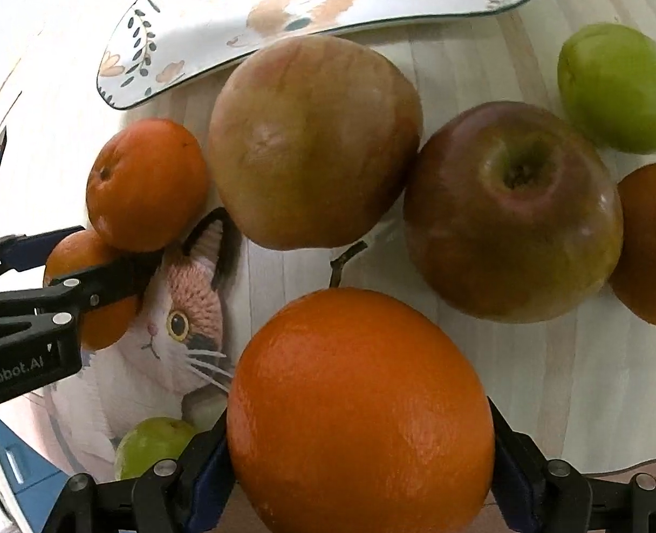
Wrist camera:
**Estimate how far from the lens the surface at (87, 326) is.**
Around 136 millimeters.

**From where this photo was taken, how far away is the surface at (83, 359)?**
Around 184 millimeters.

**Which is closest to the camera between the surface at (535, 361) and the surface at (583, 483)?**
The surface at (583, 483).

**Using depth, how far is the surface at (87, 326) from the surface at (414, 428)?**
Around 160 millimeters.

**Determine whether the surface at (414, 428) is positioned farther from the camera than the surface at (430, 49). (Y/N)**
N.

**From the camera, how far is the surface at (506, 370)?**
Around 104 millimeters.

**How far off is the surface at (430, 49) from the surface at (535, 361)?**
Around 133 millimeters.

